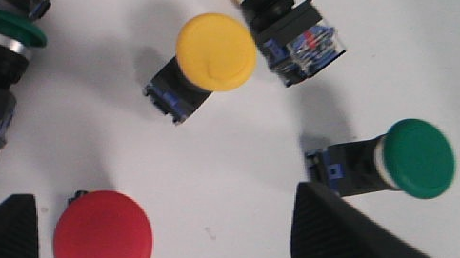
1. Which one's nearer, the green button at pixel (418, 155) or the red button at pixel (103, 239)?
The red button
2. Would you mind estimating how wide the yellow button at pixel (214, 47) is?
38 millimeters
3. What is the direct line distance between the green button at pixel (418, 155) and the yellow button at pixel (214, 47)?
118 millimeters
